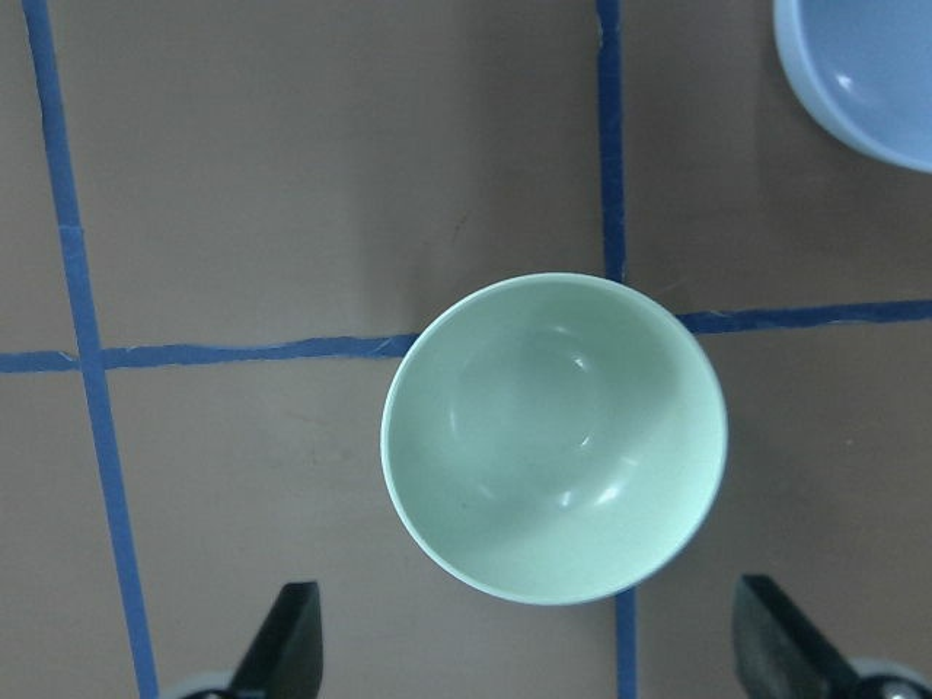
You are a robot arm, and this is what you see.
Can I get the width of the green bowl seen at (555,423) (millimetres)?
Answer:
roughly 133 mm
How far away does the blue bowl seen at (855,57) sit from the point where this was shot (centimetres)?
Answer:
roughly 27.9 cm
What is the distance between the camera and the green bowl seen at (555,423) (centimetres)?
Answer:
roughly 30.6 cm
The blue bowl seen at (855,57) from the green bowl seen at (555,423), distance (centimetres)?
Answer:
roughly 19.8 cm
